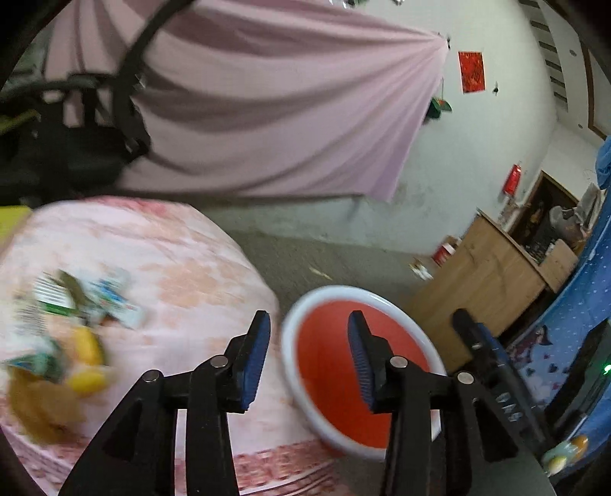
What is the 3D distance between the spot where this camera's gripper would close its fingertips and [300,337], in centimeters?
17.3

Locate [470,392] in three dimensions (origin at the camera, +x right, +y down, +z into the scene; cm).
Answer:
(5.6, 4.6, 5.6)

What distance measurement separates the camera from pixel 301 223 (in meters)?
1.335

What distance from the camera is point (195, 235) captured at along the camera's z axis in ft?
0.877

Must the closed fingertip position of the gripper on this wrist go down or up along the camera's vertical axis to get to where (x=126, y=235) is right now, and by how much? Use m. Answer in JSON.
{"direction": "up", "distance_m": 0.060}

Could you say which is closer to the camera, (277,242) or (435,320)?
(435,320)

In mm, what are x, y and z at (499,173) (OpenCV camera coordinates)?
(2045, -888, 1736)

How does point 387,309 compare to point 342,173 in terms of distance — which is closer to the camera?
point 387,309

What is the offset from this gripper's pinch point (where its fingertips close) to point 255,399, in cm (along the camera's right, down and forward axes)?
(-4.1, 8.1, 3.2)

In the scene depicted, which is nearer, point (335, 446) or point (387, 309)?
point (335, 446)

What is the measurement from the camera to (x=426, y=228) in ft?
6.036

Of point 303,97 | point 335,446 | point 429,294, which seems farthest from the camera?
point 429,294

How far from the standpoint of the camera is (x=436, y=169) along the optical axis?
4.611 ft

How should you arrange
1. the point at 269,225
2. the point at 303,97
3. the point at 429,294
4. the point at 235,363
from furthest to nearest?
the point at 269,225 → the point at 429,294 → the point at 303,97 → the point at 235,363

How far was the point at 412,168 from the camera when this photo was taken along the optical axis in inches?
52.22

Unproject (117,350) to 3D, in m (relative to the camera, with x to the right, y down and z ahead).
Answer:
(-0.155, 0.076, 0.134)

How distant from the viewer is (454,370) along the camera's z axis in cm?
72.5

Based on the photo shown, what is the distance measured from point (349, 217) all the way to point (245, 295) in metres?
1.256

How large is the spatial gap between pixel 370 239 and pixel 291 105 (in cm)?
110.5

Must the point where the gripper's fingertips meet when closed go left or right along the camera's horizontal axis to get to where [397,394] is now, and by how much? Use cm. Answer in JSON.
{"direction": "right", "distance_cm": 3.1}

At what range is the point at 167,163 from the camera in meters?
0.762

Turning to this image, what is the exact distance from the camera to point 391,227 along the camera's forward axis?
5.409 ft

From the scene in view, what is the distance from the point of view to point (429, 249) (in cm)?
209.4

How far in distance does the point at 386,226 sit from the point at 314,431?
158.2cm

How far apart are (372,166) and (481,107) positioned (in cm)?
115.8

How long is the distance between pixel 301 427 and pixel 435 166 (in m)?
1.708

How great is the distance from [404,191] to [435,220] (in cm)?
59.4
